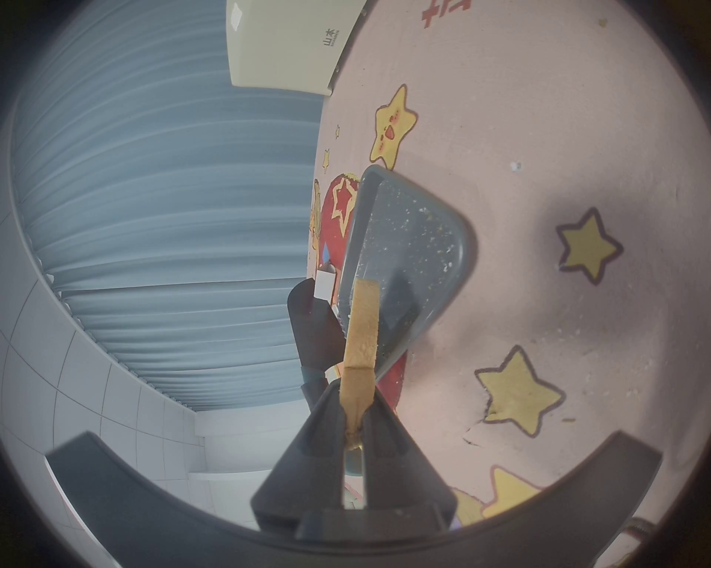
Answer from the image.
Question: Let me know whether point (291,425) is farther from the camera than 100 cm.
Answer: yes

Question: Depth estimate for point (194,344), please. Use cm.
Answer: 129.6 cm

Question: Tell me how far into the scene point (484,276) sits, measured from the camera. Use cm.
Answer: 6.8 cm

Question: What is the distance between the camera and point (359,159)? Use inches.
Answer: 6.4 in

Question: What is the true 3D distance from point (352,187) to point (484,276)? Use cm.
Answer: 16.3 cm

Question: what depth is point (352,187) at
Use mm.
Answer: 186 mm

